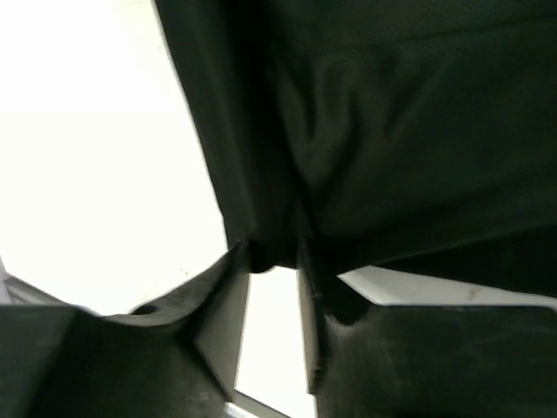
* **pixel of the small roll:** small roll not visible
* **d(the spot at pixel column 361, row 309, the black cloth at column 392, row 131) (millimeters):** 67
